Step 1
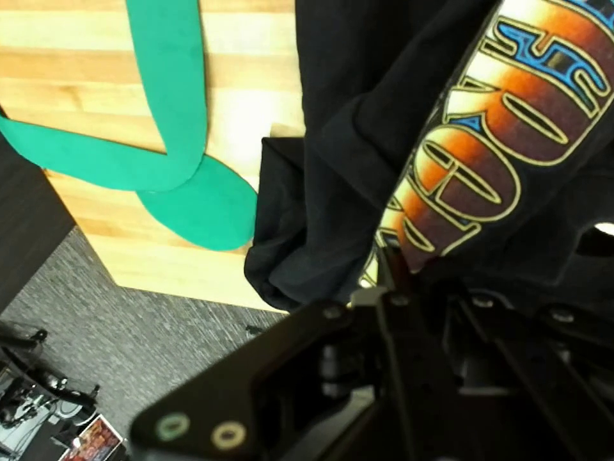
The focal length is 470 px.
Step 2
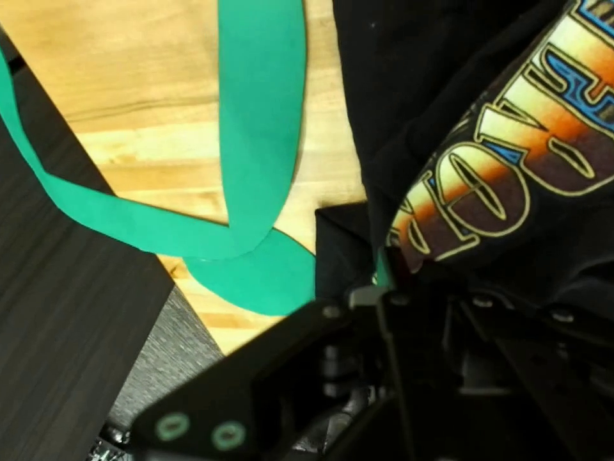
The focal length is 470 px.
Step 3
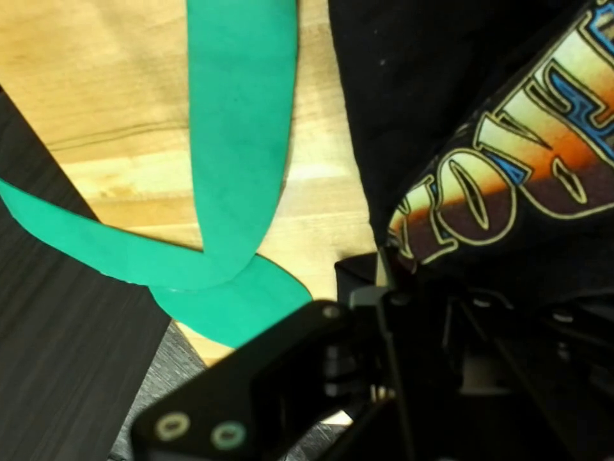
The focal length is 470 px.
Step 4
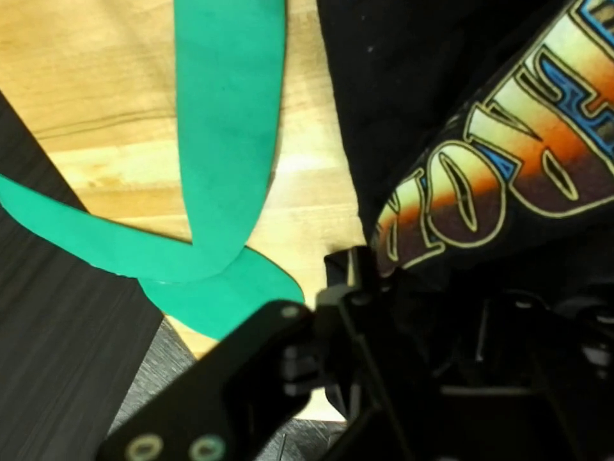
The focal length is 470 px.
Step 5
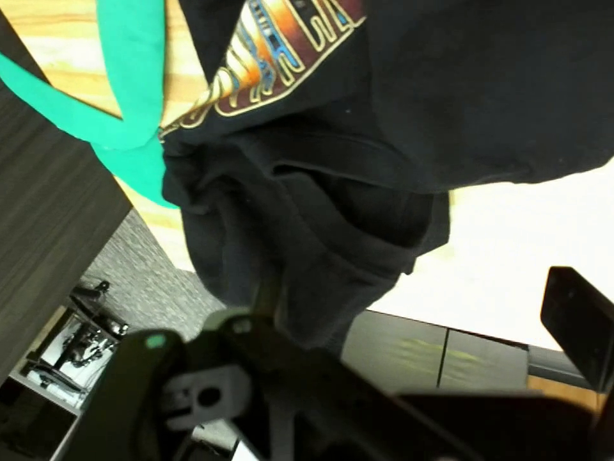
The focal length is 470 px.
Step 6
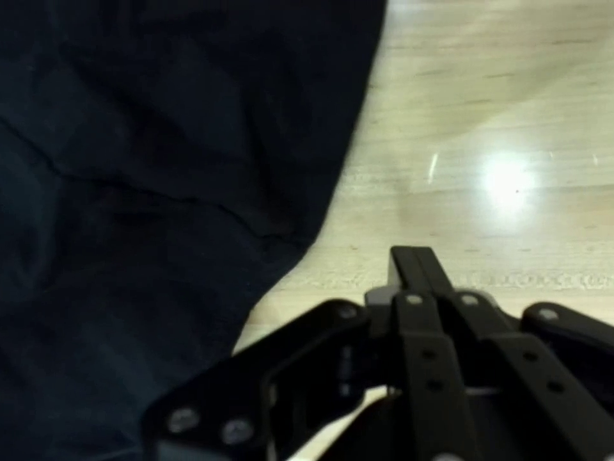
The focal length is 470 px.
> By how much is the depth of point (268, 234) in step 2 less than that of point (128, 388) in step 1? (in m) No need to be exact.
3.7 m
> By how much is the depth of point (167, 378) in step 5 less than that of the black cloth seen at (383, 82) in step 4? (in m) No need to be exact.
0.1 m
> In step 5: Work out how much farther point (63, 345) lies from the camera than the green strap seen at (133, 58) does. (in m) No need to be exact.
4.3 m
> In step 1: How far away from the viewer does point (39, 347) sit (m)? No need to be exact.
3.9 m
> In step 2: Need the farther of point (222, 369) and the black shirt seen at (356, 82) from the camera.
The black shirt seen at (356, 82)
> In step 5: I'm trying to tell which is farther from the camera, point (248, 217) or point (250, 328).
Point (248, 217)
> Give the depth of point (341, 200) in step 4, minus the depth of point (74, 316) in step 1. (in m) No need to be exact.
-3.0 m
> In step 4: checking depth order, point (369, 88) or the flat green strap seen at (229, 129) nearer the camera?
Point (369, 88)
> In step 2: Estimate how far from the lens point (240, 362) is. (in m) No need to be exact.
0.1 m
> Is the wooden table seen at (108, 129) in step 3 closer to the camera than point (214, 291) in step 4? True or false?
True
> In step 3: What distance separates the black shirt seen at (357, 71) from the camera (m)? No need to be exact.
0.2 m
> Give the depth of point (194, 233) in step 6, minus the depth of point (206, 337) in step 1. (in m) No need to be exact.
-2.7 m
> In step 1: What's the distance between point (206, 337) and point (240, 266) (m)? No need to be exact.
2.6 m
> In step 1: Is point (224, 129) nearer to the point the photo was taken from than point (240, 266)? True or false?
True
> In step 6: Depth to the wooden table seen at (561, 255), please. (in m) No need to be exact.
0.2 m
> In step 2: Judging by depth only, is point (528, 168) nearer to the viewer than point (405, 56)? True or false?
True
